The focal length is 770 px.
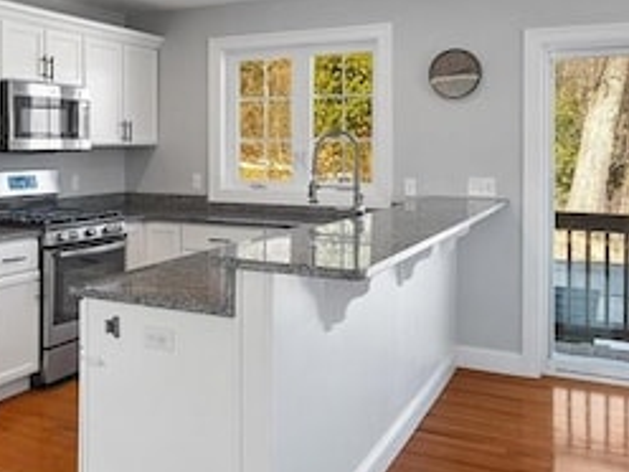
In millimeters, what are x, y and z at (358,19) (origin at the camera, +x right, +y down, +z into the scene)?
(269, -1402, 4953)

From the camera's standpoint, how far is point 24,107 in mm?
4149

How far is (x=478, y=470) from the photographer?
3.50 m

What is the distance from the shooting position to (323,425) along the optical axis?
2.70m

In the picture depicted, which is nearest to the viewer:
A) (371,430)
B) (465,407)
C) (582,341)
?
(371,430)

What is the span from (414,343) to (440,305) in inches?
23.4

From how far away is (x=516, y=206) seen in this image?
4.73 m

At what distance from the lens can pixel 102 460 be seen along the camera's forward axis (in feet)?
8.29

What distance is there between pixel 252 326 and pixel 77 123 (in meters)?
2.83

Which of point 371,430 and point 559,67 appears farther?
point 559,67

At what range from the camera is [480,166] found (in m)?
4.80

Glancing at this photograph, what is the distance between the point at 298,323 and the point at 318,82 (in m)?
3.05

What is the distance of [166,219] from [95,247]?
0.60 m

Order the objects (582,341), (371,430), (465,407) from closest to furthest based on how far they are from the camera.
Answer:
(371,430), (465,407), (582,341)

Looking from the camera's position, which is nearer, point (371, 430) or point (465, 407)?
point (371, 430)

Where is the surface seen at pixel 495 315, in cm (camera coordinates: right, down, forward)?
(103, 45, 489)

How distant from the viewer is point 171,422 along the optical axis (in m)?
2.40

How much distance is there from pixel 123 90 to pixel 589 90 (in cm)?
292

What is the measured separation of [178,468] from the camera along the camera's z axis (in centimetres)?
242

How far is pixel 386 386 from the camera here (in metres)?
3.43

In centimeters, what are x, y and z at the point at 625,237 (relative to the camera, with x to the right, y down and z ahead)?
(186, -2, 518)

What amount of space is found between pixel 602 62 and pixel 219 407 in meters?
3.45
